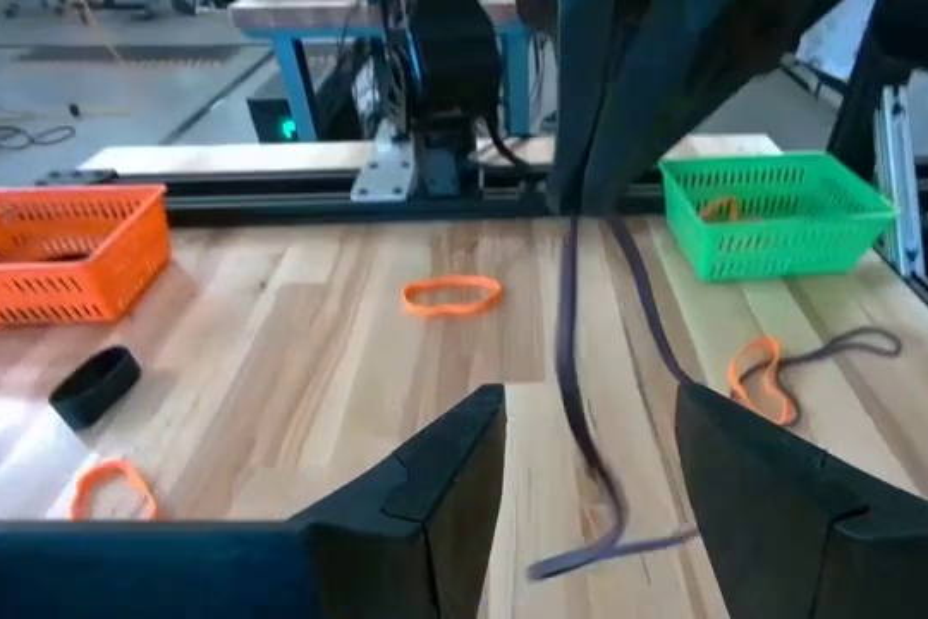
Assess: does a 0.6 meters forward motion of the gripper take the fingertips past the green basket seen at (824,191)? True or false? True
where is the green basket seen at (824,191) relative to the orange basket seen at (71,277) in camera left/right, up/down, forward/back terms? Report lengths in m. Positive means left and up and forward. (-0.546, 0.081, 0.118)
